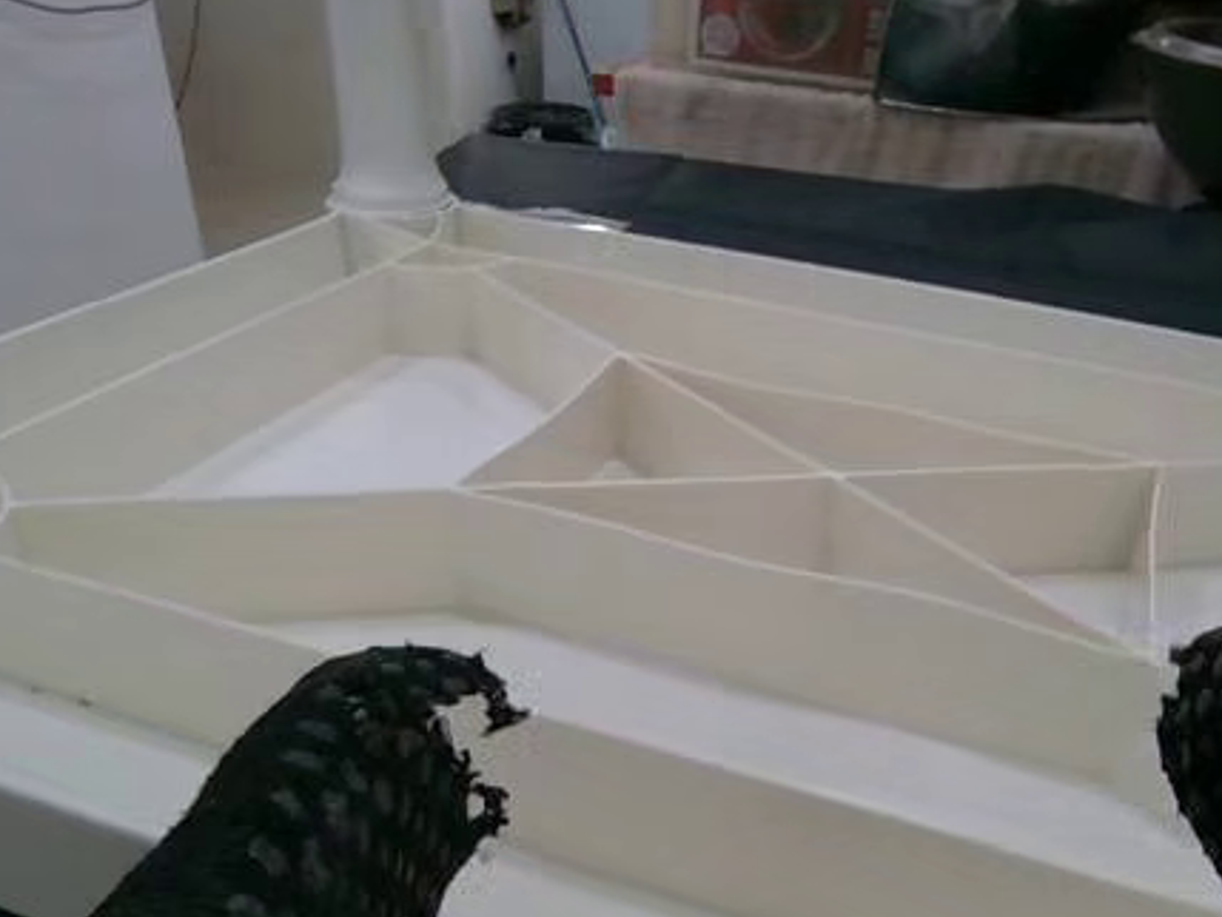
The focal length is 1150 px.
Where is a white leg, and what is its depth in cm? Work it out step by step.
Location: (391, 177)
Edge pixels: (333, 79), (424, 76)
Size in the image = √((424 − 333)² + (79 − 76)²) = 91 px
Actual size ≈ 3.0 cm
Distance from the camera = focal length × actual size ÷ size in the image = 1150 × 3.0 ÷ 91 = 37.9 cm
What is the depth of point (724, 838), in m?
0.146
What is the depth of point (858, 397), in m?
0.331
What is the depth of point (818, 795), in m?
0.145
